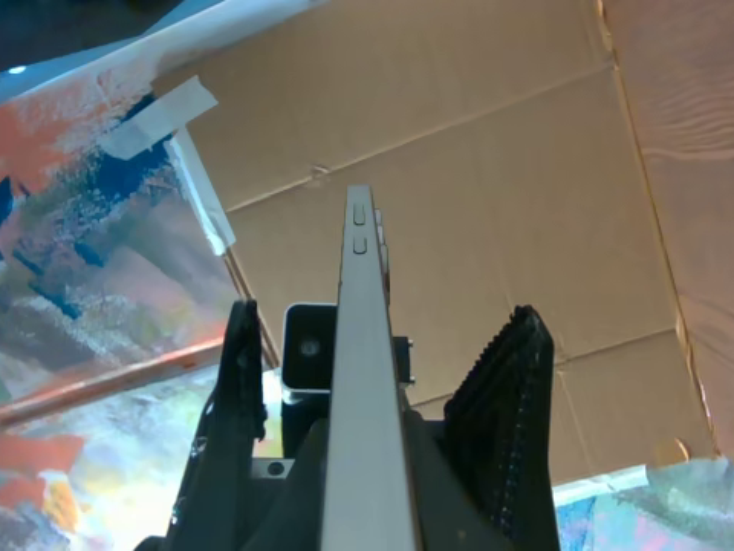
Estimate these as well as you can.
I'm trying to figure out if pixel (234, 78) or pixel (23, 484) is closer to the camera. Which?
pixel (234, 78)
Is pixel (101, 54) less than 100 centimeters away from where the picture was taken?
yes
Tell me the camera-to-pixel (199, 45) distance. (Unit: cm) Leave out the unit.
68.0
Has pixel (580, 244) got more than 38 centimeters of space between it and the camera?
yes
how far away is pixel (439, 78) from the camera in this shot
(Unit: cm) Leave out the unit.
67.1
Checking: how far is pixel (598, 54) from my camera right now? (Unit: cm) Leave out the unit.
64.8
